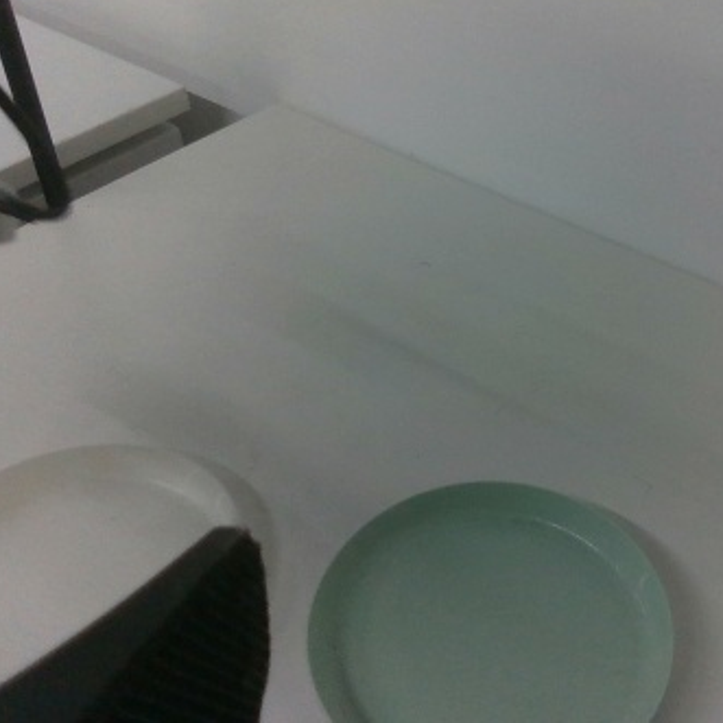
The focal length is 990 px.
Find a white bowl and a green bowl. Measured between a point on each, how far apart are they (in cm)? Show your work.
White bowl: pixel (64, 573), depth ≈ 54.6 cm
Green bowl: pixel (488, 601), depth ≈ 53.1 cm
Offset across the image ≈ 23.3 cm
Depth offset = 54.6 - 53.1 = 1.5 cm
Total distance = sqrt(offset across the image^2 + depth offset^2) = sqrt(23.3^2 + 1.5^2) = 23.3 cm
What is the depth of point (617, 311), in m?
0.734
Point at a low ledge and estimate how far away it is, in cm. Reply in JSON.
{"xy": [129, 121], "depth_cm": 97.9}
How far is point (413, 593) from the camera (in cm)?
53.3
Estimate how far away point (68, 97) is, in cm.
99.4
